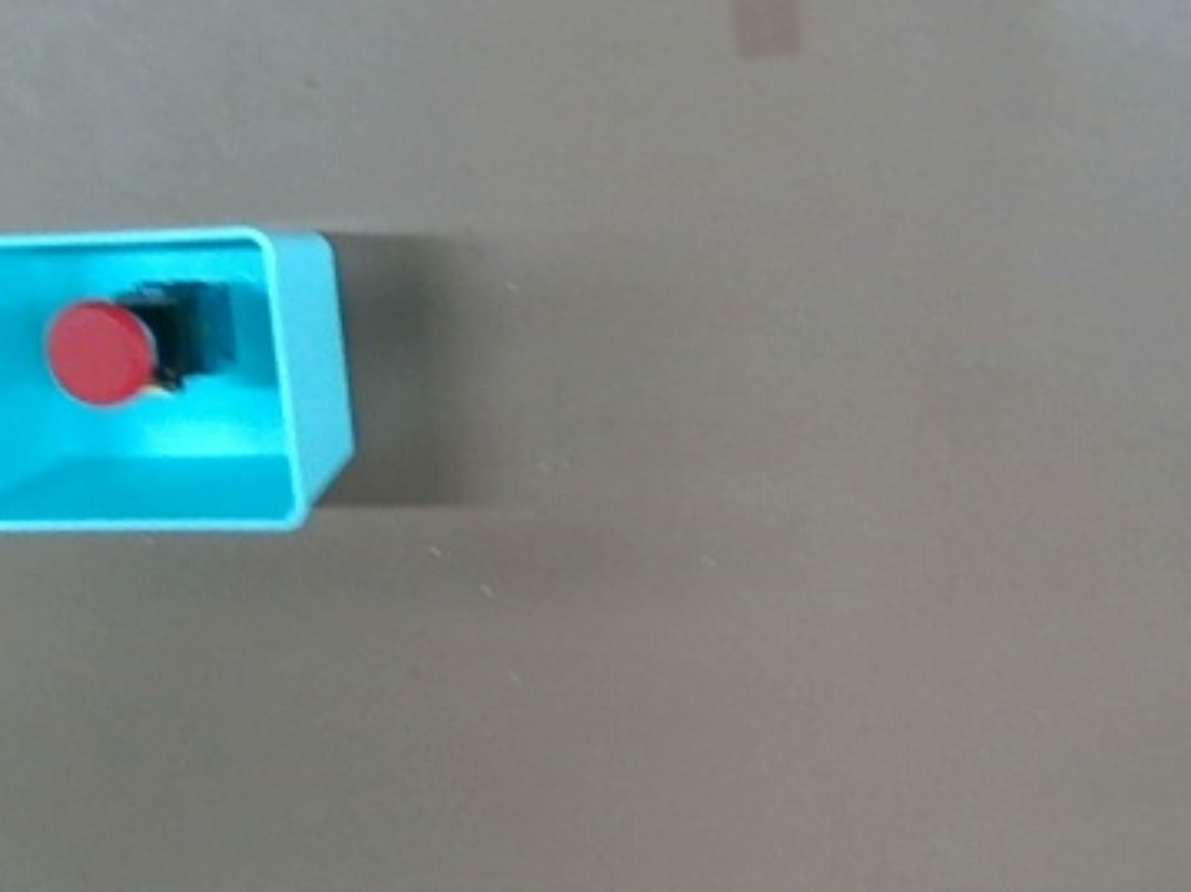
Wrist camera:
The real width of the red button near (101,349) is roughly 3.8 cm.
